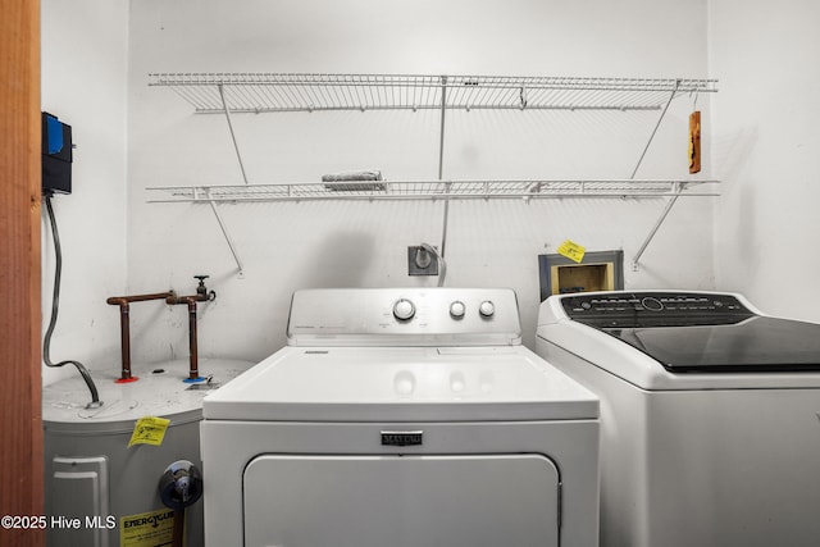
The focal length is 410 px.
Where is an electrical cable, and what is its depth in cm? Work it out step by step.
Location: (55, 313)
Opposite edges: (45, 195), (86, 408)
Size in the image = √((86 − 45)² + (408 − 195)²) = 217 px
True size ≈ 51.1 cm
Depth = focal length × true size ÷ size in the image = 410 × 51.1 ÷ 217 = 96.5 cm
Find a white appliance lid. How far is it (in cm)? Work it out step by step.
Location: (402, 388)
Opposite edges: (206, 400), (591, 392)
Size in the image = √((591 − 206)² + (400 − 392)²) = 385 px
True size ≈ 67.5 cm
Depth = focal length × true size ÷ size in the image = 410 × 67.5 ÷ 385 = 71.9 cm
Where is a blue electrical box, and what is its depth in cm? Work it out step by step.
Location: (57, 155)
Opposite edges: (54, 115), (59, 192)
Size in the image = √((59 − 54)² + (192 − 115)²) = 77 px
True size ≈ 18.1 cm
Depth = focal length × true size ÷ size in the image = 410 × 18.1 ÷ 77 = 96.4 cm
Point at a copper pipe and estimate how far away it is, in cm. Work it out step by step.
Location: (127, 327)
Opposite edges: (118, 382), (137, 295)
Size in the image = √((137 − 118)² + (382 − 295)²) = 89 px
True size ≈ 21.7 cm
Depth = focal length × true size ÷ size in the image = 410 × 21.7 ÷ 89 = 100.0 cm
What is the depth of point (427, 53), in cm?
123.0
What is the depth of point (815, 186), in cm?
97.0
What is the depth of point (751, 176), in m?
1.133
